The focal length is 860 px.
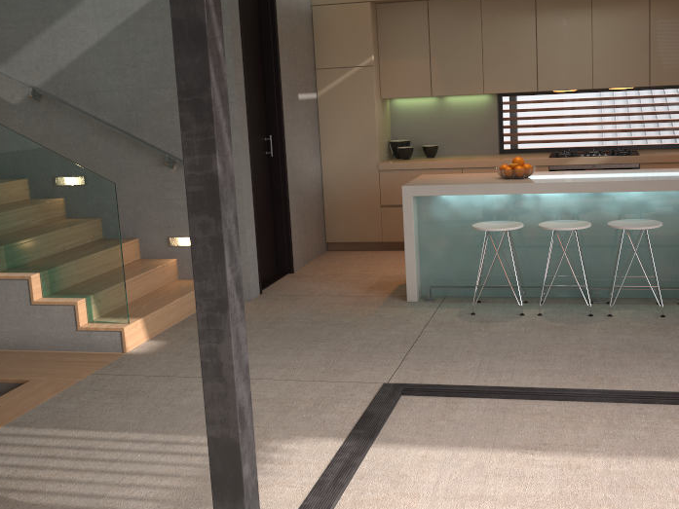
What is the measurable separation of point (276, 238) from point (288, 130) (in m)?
0.99

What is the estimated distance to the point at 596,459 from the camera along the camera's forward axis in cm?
374

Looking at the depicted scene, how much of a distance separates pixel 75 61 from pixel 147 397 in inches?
132

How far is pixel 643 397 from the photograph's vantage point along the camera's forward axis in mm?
4352

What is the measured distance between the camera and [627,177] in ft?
20.3

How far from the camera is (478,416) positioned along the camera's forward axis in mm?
4330

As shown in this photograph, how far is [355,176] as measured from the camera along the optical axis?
8690mm

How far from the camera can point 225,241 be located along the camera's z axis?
2.85m

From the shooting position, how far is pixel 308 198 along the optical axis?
8.38 metres

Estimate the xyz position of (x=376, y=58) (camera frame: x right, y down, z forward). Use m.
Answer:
(0.37, -1.95, 8.52)

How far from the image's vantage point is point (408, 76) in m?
8.56

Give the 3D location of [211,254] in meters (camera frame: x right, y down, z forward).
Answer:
(-0.42, 0.00, 2.86)

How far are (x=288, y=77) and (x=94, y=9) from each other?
1.80m

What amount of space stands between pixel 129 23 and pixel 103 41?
0.27m

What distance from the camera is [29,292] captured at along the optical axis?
5887 millimetres

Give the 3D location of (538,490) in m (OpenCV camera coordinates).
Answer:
(0.81, 0.96, 3.50)

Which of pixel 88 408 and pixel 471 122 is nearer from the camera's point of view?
pixel 88 408

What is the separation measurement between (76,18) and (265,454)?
444cm

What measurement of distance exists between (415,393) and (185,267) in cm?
303

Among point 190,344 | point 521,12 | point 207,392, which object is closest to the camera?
point 207,392

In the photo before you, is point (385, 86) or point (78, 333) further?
point (385, 86)

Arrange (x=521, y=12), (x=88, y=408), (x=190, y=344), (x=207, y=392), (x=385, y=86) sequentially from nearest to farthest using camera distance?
(x=207, y=392), (x=88, y=408), (x=190, y=344), (x=521, y=12), (x=385, y=86)

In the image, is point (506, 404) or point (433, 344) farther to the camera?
point (433, 344)
